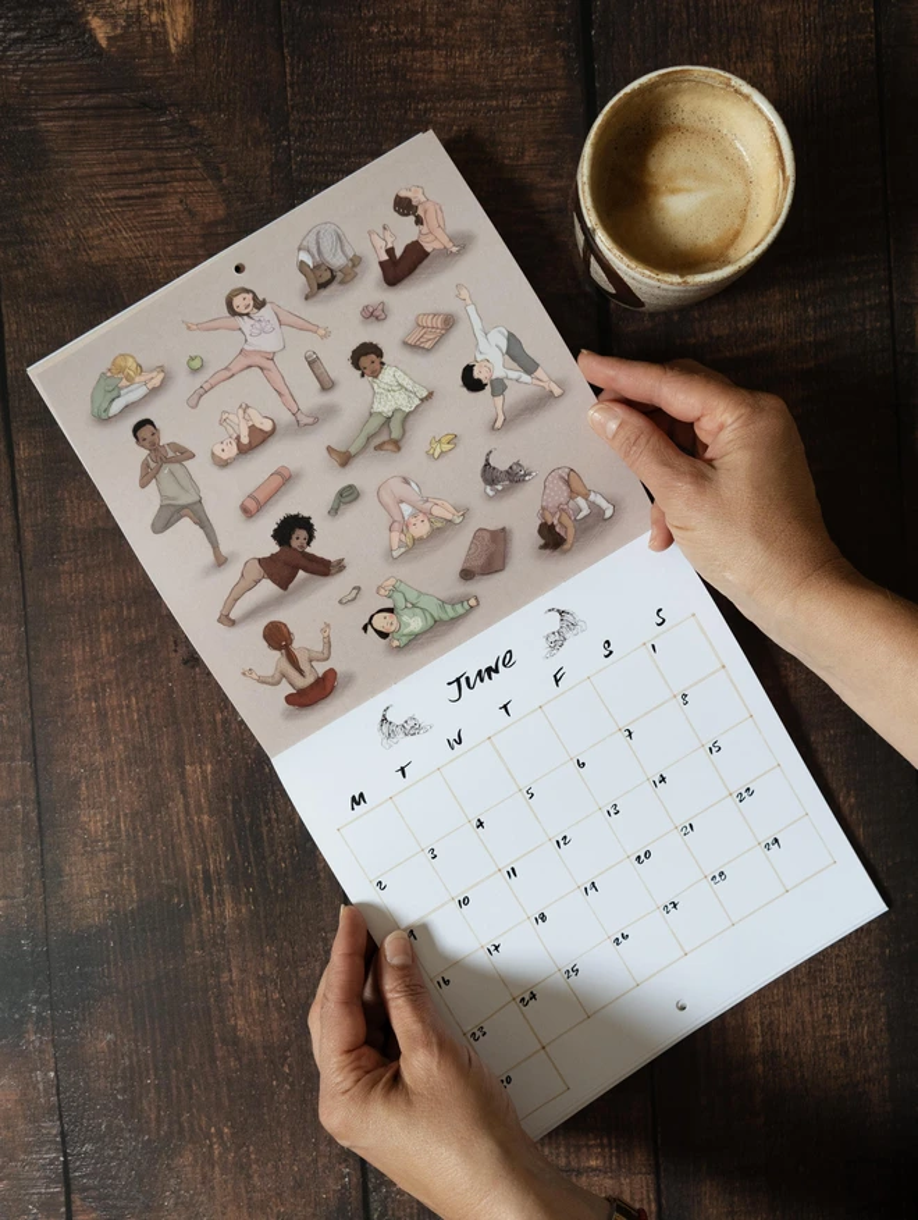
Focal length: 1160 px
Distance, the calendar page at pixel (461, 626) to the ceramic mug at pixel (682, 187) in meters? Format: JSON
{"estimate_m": 0.207}
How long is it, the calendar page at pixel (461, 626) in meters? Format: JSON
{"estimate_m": 0.396}
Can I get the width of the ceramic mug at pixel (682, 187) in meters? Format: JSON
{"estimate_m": 0.088}
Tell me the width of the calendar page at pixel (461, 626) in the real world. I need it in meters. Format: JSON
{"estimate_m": 0.229}
